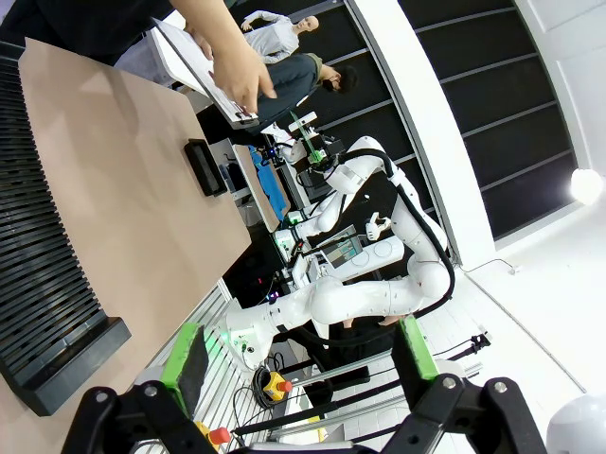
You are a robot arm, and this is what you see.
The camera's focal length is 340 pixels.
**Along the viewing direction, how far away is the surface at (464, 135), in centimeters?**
roughly 457.6 centimeters

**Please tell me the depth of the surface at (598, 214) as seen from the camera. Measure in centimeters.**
roughly 392.5 centimeters

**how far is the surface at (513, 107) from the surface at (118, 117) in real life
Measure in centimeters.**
roughly 554.5 centimeters

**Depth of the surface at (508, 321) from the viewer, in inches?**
roughly 129.4 inches

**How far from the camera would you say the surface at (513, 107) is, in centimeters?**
roughly 440.0 centimeters

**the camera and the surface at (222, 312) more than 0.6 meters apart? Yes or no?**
yes

